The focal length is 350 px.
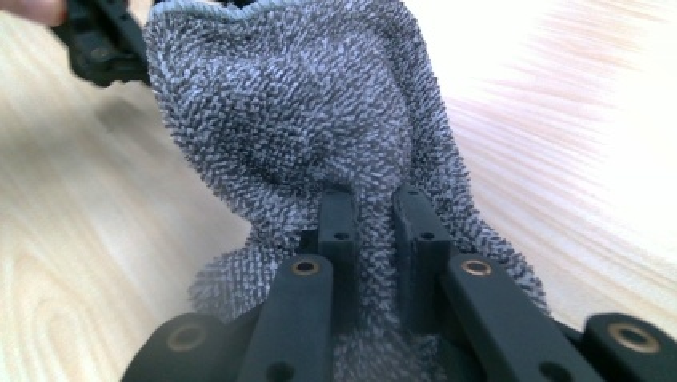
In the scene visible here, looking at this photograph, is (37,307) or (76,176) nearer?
(37,307)

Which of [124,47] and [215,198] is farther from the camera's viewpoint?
[215,198]

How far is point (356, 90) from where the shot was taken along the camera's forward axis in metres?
0.097

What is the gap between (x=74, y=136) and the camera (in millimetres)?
250

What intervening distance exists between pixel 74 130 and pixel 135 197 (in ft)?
0.319

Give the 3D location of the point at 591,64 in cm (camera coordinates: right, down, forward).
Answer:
(17.4, -8.7, 23.7)

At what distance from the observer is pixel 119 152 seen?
23.6 cm

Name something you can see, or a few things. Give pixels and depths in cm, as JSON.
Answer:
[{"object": "grey terry cloth", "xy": [304, 127], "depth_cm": 9.3}]

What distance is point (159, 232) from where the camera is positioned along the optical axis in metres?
0.193

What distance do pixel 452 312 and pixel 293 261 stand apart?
3.2cm

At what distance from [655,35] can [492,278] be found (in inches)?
11.76

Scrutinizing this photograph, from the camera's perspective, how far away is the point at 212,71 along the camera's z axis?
8.9 centimetres

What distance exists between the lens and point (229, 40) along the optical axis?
0.094m

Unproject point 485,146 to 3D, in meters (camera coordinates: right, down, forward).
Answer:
(0.087, -0.026, 0.205)

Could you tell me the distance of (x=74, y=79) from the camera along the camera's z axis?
0.975ft

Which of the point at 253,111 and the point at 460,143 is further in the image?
the point at 460,143

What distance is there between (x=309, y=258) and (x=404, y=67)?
0.078 meters

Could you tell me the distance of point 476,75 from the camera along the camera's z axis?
0.797ft
